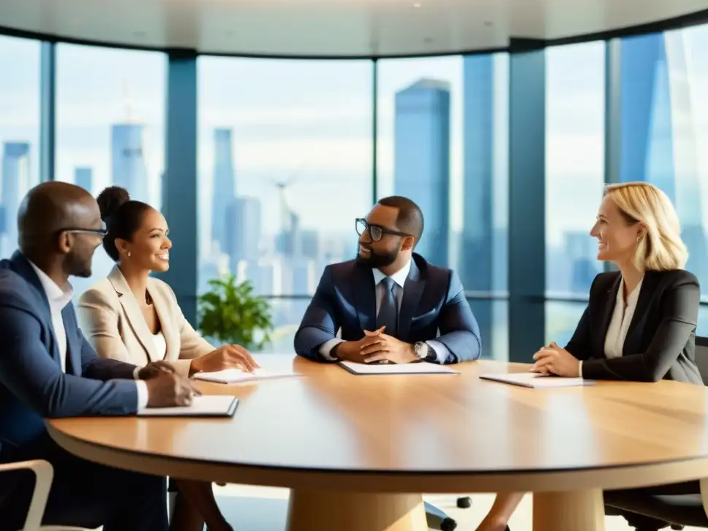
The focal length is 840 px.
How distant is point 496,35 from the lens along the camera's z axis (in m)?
7.66

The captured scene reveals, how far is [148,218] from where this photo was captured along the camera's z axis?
10.8 ft

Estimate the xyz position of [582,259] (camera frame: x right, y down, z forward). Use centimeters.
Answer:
(211, -6, 773)

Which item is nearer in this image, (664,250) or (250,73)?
(664,250)

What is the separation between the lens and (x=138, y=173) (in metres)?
8.25

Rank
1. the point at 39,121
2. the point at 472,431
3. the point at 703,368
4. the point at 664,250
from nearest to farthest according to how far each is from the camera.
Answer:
the point at 472,431
the point at 664,250
the point at 703,368
the point at 39,121

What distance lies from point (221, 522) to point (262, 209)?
588cm

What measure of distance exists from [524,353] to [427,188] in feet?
6.15

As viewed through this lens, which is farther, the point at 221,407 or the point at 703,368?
the point at 703,368

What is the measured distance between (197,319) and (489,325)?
289 cm

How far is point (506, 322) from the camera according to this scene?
8.18 m

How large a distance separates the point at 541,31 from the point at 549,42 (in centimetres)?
37

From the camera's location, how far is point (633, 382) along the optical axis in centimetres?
280

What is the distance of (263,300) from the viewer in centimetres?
828

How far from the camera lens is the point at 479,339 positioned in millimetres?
3502

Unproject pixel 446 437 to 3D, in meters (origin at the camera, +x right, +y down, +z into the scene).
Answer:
(0.21, 0.39, 1.92)

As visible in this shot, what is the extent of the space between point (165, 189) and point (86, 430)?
654 centimetres

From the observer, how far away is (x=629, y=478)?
5.56ft

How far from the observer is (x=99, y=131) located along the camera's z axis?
8.07 metres

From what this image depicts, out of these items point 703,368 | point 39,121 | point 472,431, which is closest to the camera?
point 472,431

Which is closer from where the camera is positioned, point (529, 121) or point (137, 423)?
point (137, 423)

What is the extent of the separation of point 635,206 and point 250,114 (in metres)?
5.90

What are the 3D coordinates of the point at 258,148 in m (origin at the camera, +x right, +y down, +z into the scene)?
(-0.96, -1.18, 8.47)
